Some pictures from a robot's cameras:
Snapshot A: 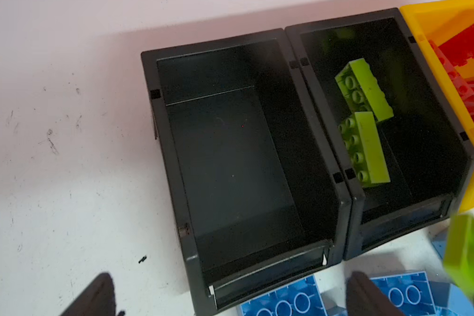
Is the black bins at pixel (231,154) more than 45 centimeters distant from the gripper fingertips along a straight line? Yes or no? no
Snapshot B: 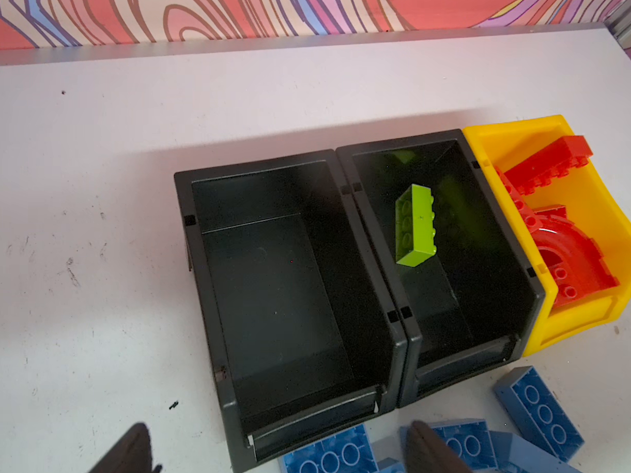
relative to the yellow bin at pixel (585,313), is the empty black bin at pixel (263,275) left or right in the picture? left
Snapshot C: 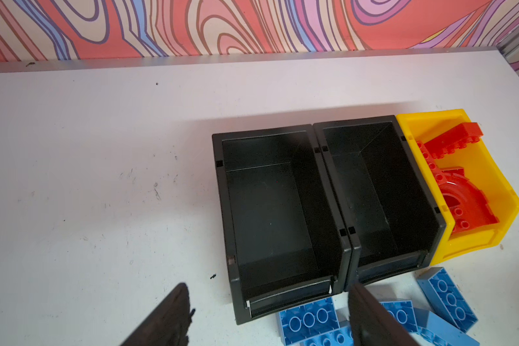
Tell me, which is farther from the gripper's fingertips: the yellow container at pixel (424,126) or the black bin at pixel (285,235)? the yellow container
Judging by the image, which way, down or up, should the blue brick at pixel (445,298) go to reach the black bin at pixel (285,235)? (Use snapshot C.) up
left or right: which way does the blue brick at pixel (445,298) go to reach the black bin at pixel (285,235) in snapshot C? left
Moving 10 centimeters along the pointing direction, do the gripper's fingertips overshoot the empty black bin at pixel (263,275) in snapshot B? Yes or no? no
